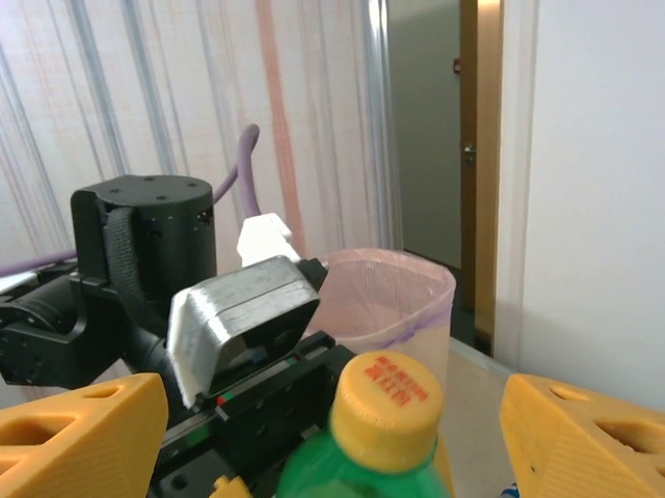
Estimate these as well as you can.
Would the gripper's fingertips need to travel 4.1 cm or less in a straight line to reach the green bottle @ 375,451? (Y/N)
Y

If the goal is to move the gripper away from the yellow cap @ 389,398, is the correct sideways direction left or right?
left

